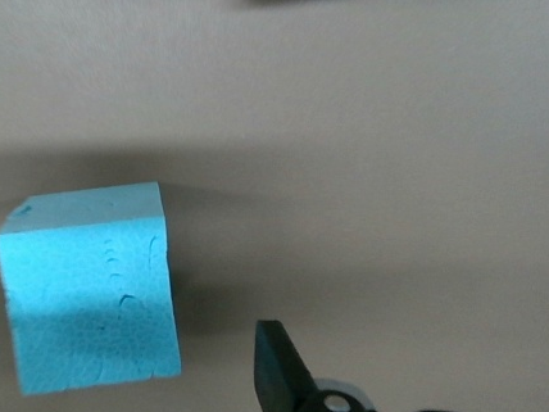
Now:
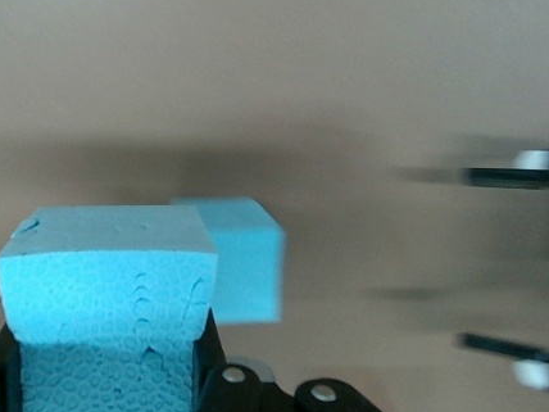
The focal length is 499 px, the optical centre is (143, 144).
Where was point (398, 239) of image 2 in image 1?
out of view
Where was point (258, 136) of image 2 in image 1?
out of view
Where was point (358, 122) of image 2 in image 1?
out of view
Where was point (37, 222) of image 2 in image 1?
moved
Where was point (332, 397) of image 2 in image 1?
on the gripper
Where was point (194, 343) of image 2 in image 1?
on the gripper
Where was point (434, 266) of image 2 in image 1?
out of view
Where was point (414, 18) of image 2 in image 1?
out of view
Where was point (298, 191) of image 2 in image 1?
out of view
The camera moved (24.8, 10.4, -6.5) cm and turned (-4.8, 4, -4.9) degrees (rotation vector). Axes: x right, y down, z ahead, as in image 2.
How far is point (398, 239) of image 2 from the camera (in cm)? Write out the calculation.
Same point in image 1: out of view, so can't triangulate
Depth by eye ≈ 38.0 cm
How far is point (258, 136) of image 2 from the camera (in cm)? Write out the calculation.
Same point in image 1: out of view, so can't triangulate
Depth by eye ≈ 35.2 cm
